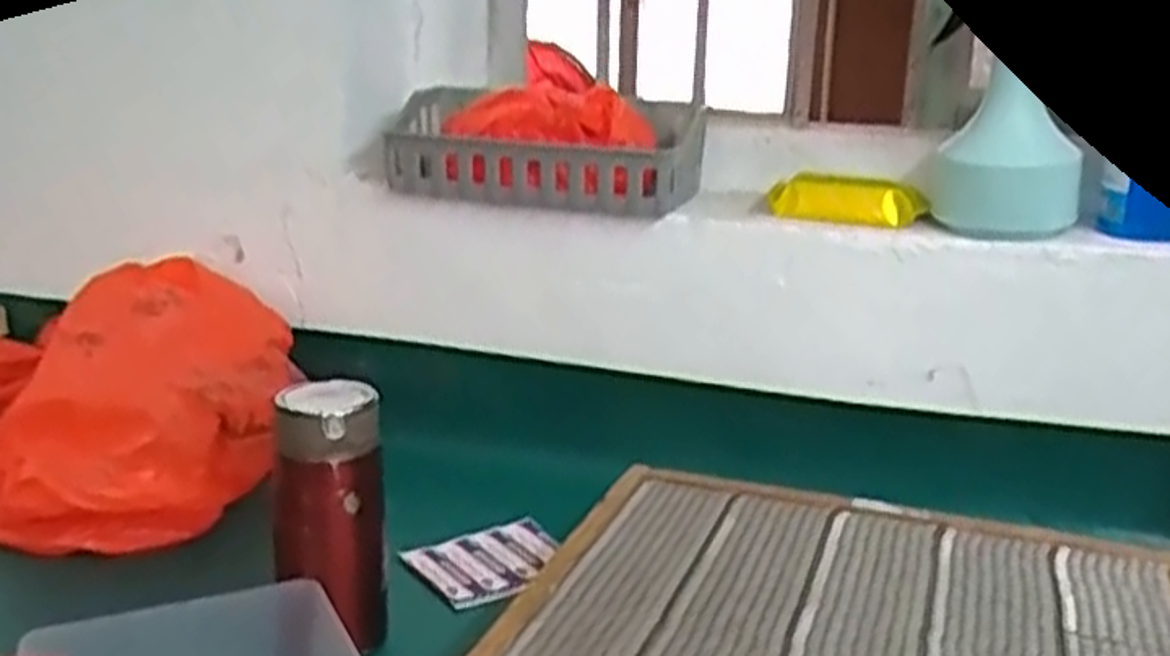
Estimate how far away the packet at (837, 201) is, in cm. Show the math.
Edges: (767, 194), (928, 209)
True span ≈ 12.7 cm
Span in pixels = √((928 - 767)² + (209 - 194)²) = 162 px
Focal length ≈ 1130 px
Distance from the camera = focal length × true span / span in pixels = 1130 × 12.7 / 162 = 88.6 cm
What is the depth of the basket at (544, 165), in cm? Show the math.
Edges: (383, 140), (702, 163)
True span ≈ 26.6 cm
Span in pixels = √((702 - 383)² + (163 - 140)²) = 320 px
Distance from the camera = focal length × true span / span in pixels = 1130 × 26.6 / 320 = 93.9 cm
